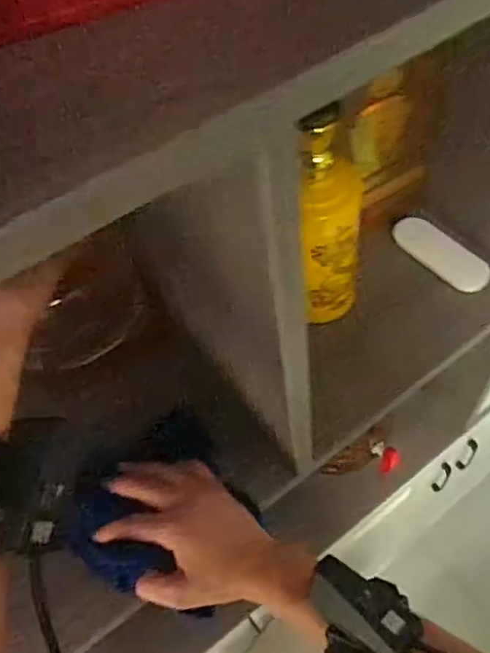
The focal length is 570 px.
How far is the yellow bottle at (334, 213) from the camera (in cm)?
51.2
